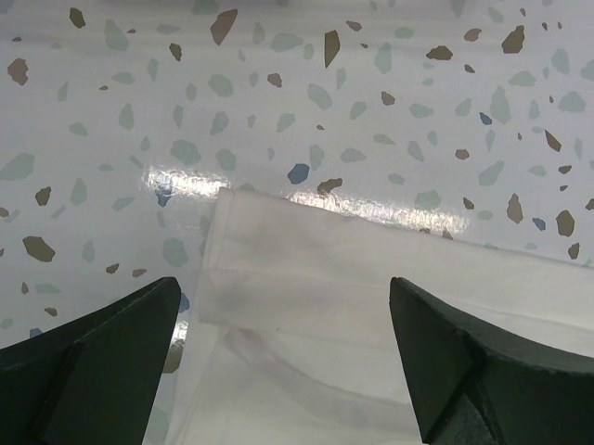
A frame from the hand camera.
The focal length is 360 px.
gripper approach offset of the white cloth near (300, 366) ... 0.8 cm.
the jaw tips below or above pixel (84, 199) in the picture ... Below.
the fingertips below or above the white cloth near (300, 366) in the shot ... Above.
